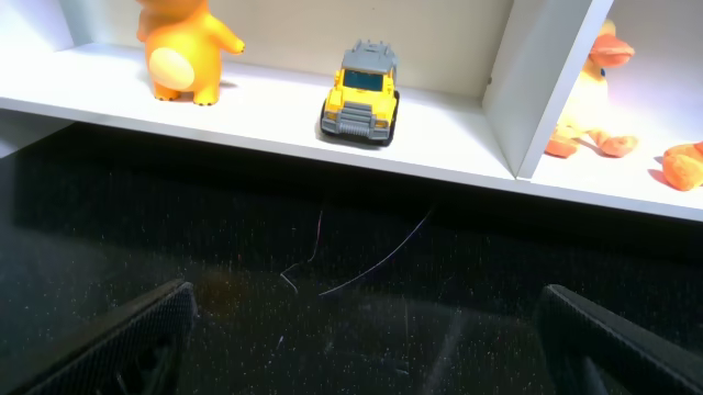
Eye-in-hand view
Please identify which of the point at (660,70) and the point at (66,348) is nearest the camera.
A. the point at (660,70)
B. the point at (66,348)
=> B
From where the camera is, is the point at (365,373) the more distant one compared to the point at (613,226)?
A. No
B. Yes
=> A
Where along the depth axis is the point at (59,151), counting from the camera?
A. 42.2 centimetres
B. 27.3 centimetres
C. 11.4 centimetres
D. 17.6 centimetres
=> A
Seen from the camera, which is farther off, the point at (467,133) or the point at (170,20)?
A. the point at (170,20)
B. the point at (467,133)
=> B
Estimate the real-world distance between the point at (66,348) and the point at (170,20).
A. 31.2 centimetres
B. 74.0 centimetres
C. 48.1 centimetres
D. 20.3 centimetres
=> A
